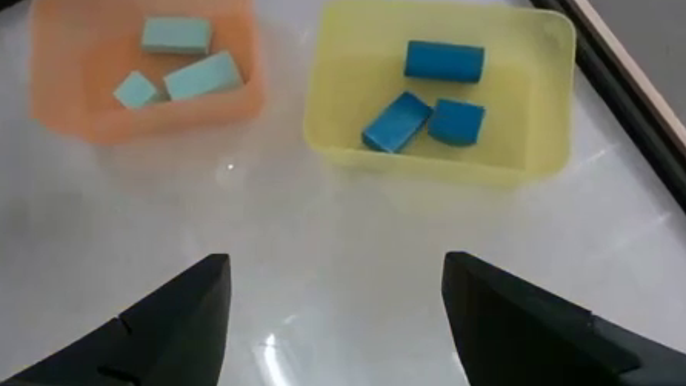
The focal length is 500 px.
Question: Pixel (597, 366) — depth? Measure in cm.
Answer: Around 6.6 cm.

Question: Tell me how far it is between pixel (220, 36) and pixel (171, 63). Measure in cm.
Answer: About 5.2 cm.

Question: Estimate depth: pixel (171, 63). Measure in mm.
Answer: I'd estimate 450 mm.

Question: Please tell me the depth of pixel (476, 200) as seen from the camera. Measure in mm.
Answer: About 416 mm from the camera.

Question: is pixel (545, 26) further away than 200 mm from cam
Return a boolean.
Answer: True

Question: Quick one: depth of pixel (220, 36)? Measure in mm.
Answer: The camera is 449 mm from pixel (220, 36).

